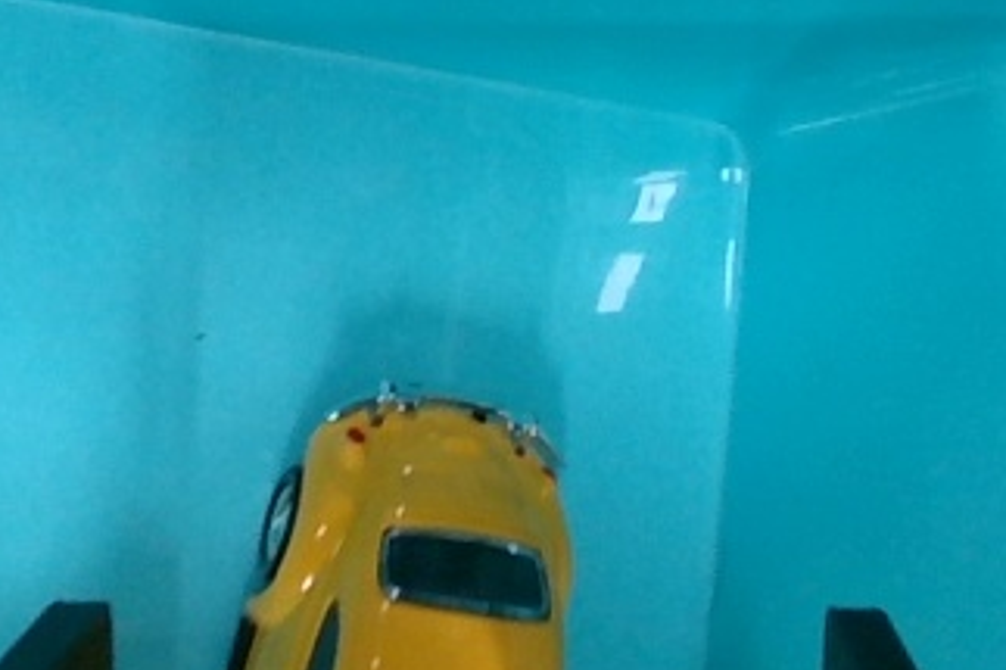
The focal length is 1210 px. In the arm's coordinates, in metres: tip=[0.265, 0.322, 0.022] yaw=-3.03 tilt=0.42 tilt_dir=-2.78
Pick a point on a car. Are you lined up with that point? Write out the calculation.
Car: pixel (415, 665)
Going straight down, the gripper lands at: (472, 632)
Error right in the image: about -0.010 m
Error up in the image: about -0.001 m
Image right, in the arm's axes = (cos(yaw), sin(yaw)) = (cos(-3.03), sin(-3.03)) = (-0.994, -0.111)
Image up, in the arm's axes = (-sin(yaw), cos(yaw)) = (0.111, -0.994)
Move = error right * image right + error up * image up = -0.010 * (-0.994, -0.111) + (-0.001) * (0.111, -0.994) = (0.010, 0.002) m
New position = tip + move = (0.265, 0.322) + (0.010, 0.002) = (0.275, 0.324) m
Length of the move = sqrt(0.010^2 + 0.002^2) = 0.010 m
Lined up (within 0.02 m)? 0.010 < 0.02, so yes
